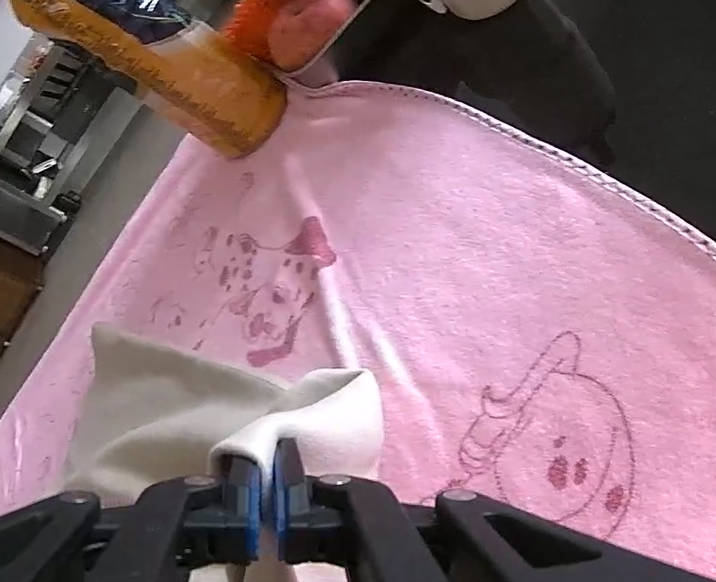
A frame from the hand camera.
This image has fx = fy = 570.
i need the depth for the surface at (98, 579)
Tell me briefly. Close to 5.7 cm.
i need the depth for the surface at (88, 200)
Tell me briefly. Roughly 216.0 cm.
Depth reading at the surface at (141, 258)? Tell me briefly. About 55.3 cm.
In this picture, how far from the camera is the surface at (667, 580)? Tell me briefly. Maybe 6.0 cm.
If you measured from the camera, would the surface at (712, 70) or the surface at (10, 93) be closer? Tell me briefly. The surface at (712, 70), I think.
